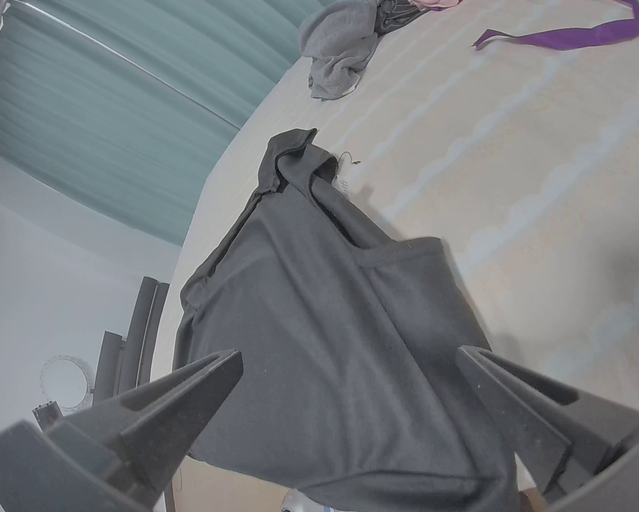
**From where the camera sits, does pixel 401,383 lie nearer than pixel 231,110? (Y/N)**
Y

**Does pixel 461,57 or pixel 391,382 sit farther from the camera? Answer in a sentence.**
From the camera's viewpoint, the farther of pixel 461,57 and pixel 391,382 is pixel 461,57.

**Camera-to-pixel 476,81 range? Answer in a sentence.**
Along the camera's viewing axis, pixel 476,81 is 153 millimeters out.

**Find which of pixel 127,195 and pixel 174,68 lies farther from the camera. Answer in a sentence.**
Of pixel 127,195 and pixel 174,68, the one with the larger depth is pixel 127,195.

